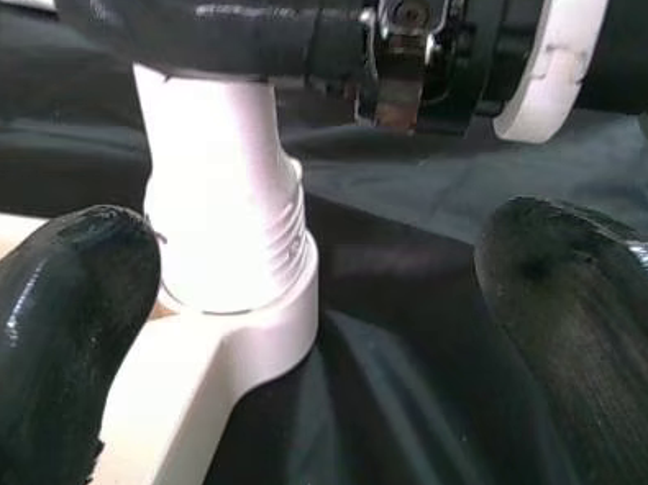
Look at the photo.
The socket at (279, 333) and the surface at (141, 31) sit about five inches from each other.
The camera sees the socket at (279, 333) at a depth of nine inches.
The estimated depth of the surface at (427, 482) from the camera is eight inches.
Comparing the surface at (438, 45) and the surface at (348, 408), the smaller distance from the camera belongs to the surface at (438, 45).
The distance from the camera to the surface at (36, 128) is fifteen inches.
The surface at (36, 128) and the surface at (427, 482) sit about twelve inches from each other.
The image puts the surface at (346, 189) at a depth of thirteen inches.
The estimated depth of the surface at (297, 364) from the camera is ten inches.
